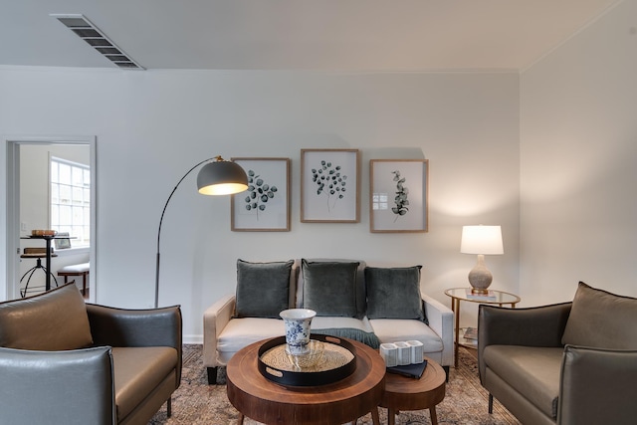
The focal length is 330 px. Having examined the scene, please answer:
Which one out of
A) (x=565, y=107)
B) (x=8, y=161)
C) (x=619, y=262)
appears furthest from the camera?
(x=8, y=161)

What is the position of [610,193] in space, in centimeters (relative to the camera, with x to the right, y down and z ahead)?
(206, -13, 235)

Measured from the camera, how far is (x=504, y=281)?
11.0ft

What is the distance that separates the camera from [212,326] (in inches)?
94.3

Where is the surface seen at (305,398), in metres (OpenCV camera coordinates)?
(-0.05, 0.75, 1.35)

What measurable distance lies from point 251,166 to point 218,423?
7.12ft

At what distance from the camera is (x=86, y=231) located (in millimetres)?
6168

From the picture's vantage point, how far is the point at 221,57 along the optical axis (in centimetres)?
310

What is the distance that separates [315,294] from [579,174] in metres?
2.31

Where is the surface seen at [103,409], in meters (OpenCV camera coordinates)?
(-0.89, 0.82, 1.38)

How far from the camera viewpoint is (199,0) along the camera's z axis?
7.50ft

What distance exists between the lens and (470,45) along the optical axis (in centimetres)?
287

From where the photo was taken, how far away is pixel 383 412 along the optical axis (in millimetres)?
2189

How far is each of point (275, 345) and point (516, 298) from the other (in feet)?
7.01

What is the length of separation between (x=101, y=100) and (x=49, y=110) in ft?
1.70

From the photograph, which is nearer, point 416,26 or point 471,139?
point 416,26

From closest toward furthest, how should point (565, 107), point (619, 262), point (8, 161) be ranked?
1. point (619, 262)
2. point (565, 107)
3. point (8, 161)

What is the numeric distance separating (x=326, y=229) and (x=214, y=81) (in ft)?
6.15

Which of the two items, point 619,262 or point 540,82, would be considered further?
point 540,82

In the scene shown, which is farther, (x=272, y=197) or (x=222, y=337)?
(x=272, y=197)

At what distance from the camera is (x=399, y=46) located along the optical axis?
9.45 feet

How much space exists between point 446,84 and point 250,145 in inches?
81.4

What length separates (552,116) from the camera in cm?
291
